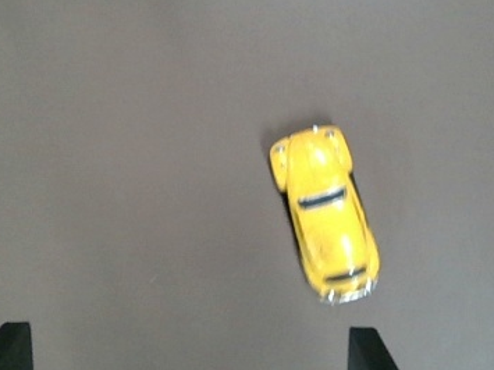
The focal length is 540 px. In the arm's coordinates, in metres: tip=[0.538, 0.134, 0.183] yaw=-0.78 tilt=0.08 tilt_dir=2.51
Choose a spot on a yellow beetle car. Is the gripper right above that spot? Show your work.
Yellow beetle car: pixel (312, 163)
Where the gripper would land: (234, 195)
Offset right in the picture ≈ 0.048 m
Offset up in the picture ≈ 0.027 m
Picture right, in the arm's axes = (cos(yaw), sin(yaw)) = (cos(-0.78), sin(-0.78)) = (0.711, -0.703)
Picture up, in the arm's axes = (-sin(yaw), cos(yaw)) = (0.703, 0.711)
Move = offset right * picture right + offset up * picture up = 0.048 * (0.711, -0.703) + 0.027 * (0.703, 0.711) = (0.053, -0.015) m
New position = tip + move = (0.538, 0.134) + (0.053, -0.015) = (0.591, 0.119) m
Distance to move = sqrt(0.053^2 + (-0.015)^2) = 0.055 m
Lined up (within 0.02 m)? 0.055 >= 0.02, so no
